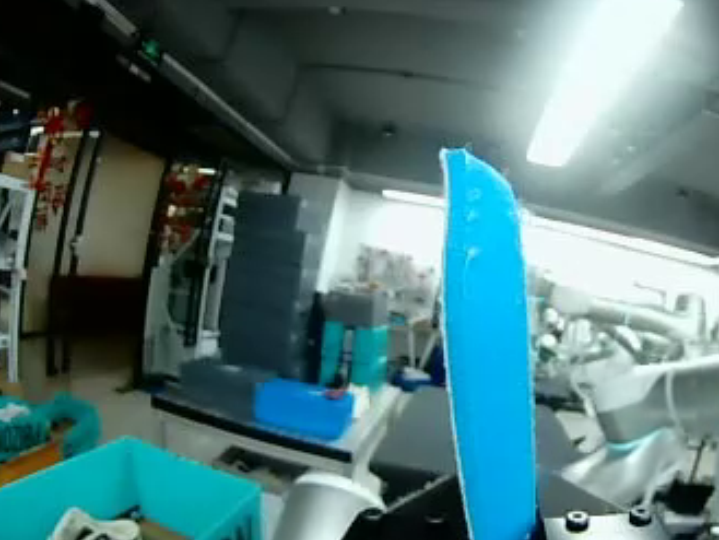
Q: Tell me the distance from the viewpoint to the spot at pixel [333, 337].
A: Estimated at 194.9 cm.
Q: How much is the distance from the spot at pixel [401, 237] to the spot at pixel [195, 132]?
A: It comes to 239.8 cm.
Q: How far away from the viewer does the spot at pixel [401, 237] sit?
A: It's about 474.5 cm away.
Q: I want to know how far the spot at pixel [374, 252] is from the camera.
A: It's 474.6 cm away.
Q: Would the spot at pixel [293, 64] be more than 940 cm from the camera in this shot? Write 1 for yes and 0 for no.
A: 0
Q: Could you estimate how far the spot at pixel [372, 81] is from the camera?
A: The depth is 362.7 cm.
